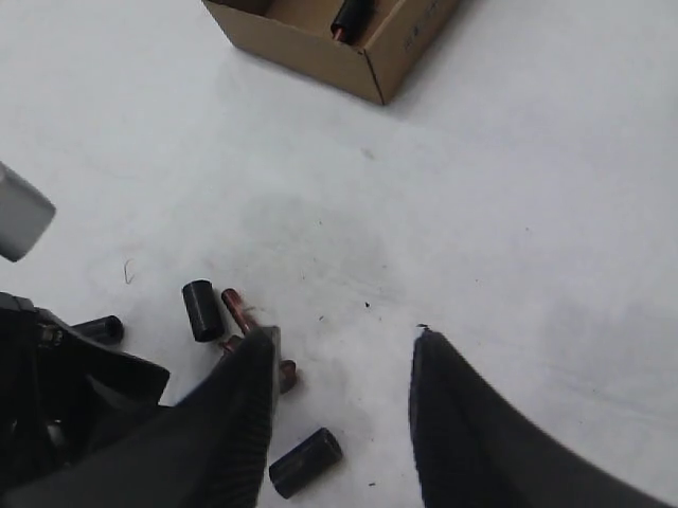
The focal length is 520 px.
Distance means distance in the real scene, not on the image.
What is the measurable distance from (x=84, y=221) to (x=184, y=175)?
8.6cm

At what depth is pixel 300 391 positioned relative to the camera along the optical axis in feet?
0.940

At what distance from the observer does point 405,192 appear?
0.317 meters

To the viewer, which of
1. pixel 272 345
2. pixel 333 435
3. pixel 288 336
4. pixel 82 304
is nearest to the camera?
pixel 272 345

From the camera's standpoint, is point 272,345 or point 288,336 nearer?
point 272,345

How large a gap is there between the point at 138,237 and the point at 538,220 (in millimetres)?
266

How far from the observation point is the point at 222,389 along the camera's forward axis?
8.8cm

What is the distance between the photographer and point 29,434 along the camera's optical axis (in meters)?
0.173

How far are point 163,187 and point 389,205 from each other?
0.172 metres

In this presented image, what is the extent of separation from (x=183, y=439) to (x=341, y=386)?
215 mm

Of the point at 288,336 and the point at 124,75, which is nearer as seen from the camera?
the point at 288,336

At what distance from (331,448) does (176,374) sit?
0.373 ft

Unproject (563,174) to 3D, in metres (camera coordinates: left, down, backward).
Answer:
(-0.121, -0.032, -0.291)

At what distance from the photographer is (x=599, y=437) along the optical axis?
0.774 feet

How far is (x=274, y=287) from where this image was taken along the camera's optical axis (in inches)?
12.50

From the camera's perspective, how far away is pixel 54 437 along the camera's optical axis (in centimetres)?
18.6

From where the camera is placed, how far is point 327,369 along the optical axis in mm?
287

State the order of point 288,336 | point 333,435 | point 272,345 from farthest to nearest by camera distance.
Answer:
point 288,336, point 333,435, point 272,345

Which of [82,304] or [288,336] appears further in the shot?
[82,304]

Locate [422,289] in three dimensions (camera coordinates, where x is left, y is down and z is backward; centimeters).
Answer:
(-4.3, 3.2, -28.9)

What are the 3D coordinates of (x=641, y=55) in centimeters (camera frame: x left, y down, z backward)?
(-17.3, -10.3, -30.6)

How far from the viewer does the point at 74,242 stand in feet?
1.261

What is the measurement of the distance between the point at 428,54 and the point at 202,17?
0.679 feet
